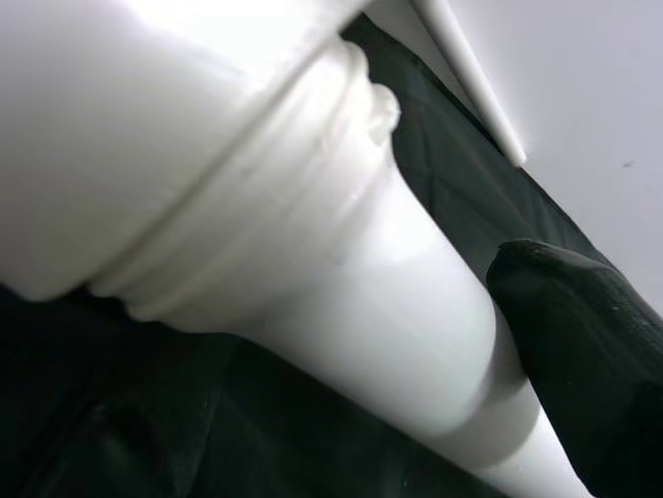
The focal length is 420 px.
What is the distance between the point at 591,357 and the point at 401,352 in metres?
0.027

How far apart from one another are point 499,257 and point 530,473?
1.86 inches

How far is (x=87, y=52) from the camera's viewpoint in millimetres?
56

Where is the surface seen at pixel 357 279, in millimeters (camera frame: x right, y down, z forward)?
(3, 5, 60)

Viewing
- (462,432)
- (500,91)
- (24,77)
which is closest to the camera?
(24,77)

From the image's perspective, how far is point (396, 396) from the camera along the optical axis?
0.070 m

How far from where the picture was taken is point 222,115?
2.39 inches

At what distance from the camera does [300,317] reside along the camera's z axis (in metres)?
0.061

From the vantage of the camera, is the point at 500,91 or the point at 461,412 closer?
the point at 461,412

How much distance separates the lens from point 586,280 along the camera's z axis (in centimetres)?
6.5

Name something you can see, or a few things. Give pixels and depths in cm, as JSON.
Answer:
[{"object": "leg", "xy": [342, 281], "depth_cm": 5.9}]

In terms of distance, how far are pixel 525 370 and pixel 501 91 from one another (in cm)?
56.3

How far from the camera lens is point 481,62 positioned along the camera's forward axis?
0.532m

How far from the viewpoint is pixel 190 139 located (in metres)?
0.060

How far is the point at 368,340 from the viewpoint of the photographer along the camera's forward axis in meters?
0.063

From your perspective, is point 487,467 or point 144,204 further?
point 487,467

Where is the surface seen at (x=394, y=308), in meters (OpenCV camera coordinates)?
(0.009, 0.009, 0.063)
